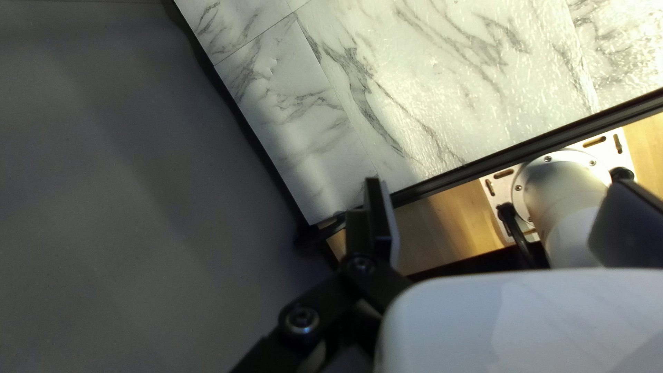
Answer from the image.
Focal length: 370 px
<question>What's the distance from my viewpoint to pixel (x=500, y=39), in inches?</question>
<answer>19.1</answer>
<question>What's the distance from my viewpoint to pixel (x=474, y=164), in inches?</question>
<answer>21.9</answer>
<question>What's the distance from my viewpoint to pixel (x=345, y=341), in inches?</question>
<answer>4.2</answer>
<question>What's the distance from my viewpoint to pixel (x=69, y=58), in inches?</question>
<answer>16.5</answer>
